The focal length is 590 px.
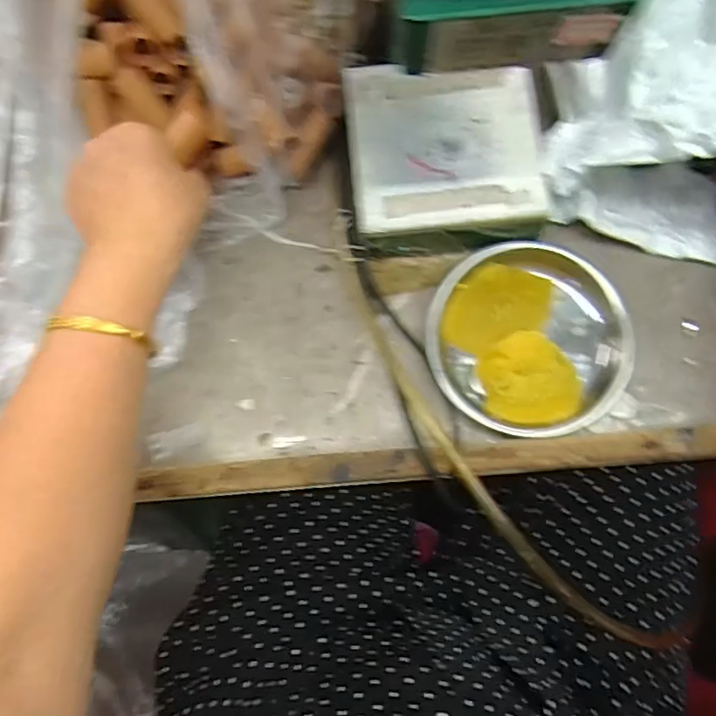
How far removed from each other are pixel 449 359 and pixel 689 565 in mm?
264

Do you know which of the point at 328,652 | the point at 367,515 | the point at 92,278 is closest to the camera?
the point at 92,278

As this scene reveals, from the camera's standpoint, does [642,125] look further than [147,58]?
No

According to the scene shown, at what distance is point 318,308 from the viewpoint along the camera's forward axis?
0.420m

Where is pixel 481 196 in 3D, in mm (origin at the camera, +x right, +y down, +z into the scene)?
(80, -106, 385)

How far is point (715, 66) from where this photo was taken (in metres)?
0.357

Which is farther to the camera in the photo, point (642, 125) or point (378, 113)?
point (378, 113)

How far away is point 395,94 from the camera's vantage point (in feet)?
1.323

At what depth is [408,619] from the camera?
16.96 inches

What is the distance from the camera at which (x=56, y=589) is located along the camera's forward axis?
0.260 meters

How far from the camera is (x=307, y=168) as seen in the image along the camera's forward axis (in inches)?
16.91

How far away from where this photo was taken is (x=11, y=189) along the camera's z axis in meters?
0.387

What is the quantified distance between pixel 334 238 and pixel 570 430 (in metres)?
0.206

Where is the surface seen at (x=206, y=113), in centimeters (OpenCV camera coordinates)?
(-10.9, -17.7, 42.7)

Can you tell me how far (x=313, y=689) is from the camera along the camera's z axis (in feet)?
1.161

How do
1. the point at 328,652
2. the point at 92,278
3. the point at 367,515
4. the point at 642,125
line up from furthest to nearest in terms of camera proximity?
the point at 367,515 > the point at 328,652 > the point at 642,125 > the point at 92,278

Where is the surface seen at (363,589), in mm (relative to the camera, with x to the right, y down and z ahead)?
(4, 181, 462)

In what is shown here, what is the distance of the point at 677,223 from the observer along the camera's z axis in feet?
1.391

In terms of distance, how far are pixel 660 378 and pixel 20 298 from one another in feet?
1.371

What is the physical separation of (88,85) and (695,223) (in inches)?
17.30

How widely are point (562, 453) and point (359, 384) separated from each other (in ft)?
0.457

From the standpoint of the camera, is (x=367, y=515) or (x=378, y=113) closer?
(x=378, y=113)

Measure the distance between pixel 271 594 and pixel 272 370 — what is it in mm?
171
